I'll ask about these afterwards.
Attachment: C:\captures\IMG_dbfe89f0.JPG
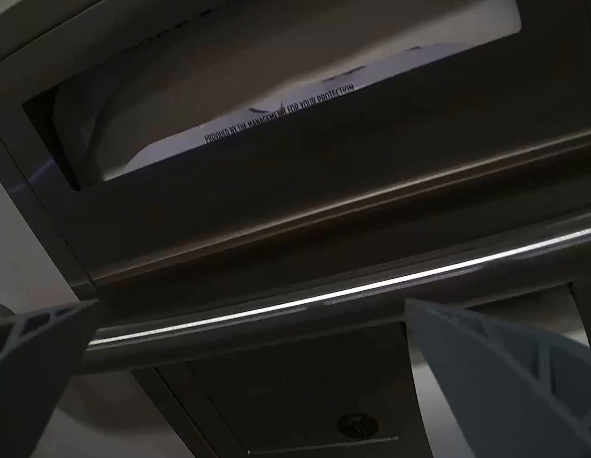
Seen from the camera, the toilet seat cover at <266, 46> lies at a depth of 280 millimetres.
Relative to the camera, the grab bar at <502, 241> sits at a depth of 251 millimetres.
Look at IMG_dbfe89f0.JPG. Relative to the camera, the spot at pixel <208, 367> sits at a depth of 407 millimetres.
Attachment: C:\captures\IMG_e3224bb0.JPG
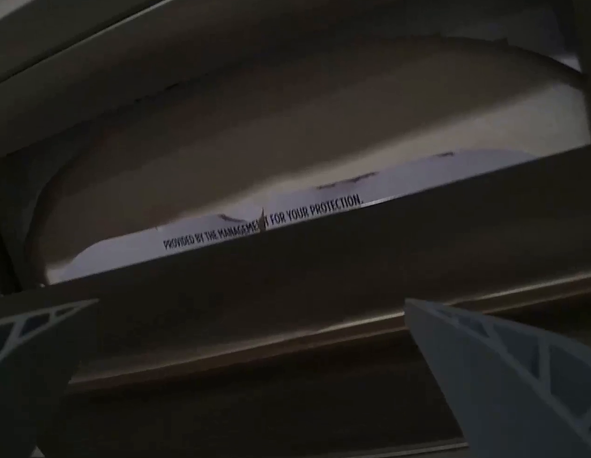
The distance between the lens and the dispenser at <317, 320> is 245 millimetres.
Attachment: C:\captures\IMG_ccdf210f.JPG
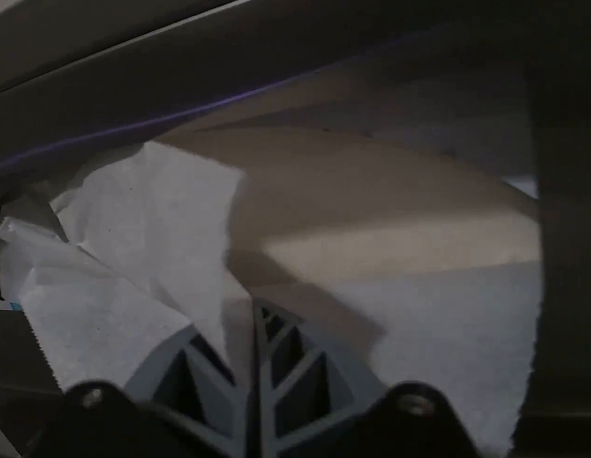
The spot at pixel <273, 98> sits 130 millimetres from the camera.
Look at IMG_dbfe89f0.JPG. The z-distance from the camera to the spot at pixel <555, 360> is 82 millimetres.
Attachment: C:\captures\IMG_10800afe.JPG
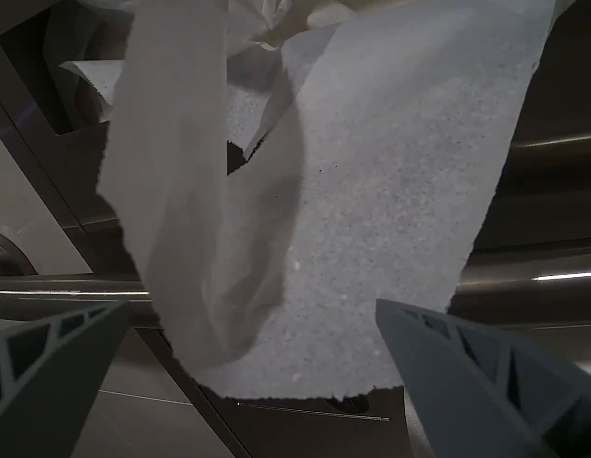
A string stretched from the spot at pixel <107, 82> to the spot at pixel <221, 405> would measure 356 millimetres.
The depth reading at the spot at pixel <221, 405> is 478 millimetres.
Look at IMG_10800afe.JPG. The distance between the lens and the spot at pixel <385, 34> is 196 millimetres.
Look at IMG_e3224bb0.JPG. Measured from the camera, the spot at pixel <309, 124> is 210 millimetres away.
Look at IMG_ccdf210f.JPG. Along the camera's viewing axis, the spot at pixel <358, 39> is 114 millimetres out.
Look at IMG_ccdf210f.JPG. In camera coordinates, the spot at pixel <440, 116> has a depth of 141 millimetres.
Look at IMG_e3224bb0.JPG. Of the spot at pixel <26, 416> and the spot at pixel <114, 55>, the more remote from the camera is the spot at pixel <114, 55>.
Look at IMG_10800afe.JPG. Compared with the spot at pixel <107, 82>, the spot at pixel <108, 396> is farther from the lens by 326 millimetres.
